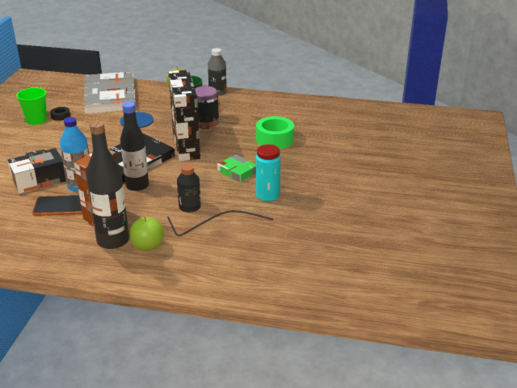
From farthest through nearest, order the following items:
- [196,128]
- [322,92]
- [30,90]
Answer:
[322,92] → [30,90] → [196,128]

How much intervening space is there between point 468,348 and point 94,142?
862mm

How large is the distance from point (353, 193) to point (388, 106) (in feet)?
1.724

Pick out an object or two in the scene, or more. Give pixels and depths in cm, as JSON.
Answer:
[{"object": "jar", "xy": [208, 107], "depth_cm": 205.4}]

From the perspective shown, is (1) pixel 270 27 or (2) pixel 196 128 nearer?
(2) pixel 196 128

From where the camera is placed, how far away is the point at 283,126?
205.3cm

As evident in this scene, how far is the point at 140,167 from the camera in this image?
178.8cm

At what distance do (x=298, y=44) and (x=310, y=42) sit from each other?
88 millimetres

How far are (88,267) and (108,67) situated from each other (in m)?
3.439

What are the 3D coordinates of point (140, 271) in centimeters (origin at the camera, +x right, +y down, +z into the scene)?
(-25.9, 16.9, 155.1)

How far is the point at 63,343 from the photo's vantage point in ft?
8.675

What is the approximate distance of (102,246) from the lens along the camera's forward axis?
1.620 meters

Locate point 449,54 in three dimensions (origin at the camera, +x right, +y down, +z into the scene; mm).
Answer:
(1125, -821, 4171)

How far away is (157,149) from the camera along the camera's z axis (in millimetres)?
1944

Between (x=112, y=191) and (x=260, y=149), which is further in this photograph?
(x=260, y=149)

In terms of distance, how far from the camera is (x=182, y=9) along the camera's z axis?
5.767m

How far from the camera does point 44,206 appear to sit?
5.725 ft

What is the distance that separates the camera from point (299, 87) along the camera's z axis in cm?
451.9
